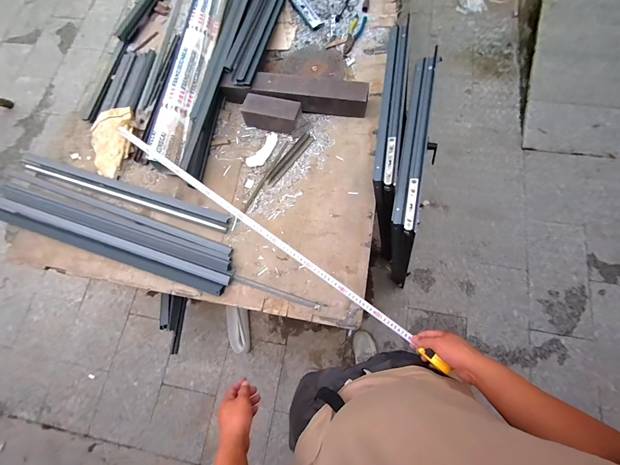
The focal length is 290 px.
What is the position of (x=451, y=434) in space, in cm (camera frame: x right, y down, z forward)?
(15.0, 21.4, 30.3)

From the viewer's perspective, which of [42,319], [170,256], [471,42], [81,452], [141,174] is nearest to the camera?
[170,256]

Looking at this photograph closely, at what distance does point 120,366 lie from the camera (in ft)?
4.779

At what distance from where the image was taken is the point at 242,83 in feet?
3.221

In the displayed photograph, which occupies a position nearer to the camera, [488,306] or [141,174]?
[141,174]

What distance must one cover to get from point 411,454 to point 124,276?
2.944 ft

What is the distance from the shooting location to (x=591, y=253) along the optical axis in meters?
1.528

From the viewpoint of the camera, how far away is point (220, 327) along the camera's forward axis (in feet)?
4.774

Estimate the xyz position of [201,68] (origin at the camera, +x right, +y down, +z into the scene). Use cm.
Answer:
(-38.6, -58.6, 102.2)

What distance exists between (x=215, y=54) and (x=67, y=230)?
0.794 m

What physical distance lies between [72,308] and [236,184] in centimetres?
132.8

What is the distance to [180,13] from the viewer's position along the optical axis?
1221 mm

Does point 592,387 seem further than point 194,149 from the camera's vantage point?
Yes

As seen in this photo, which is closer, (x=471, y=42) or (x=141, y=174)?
(x=141, y=174)

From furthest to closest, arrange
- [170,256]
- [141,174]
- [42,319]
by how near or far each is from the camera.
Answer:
[42,319] → [141,174] → [170,256]

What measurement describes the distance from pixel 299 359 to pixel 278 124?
109.7 cm

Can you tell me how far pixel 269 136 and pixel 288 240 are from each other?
1.332 ft

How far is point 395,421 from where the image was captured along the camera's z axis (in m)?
0.354

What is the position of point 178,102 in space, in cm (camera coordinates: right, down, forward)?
(-44.3, -43.7, 95.9)

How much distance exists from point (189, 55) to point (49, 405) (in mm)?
1765

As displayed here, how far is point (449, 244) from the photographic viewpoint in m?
1.560

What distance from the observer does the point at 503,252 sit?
1551 millimetres

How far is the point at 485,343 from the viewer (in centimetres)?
140.8
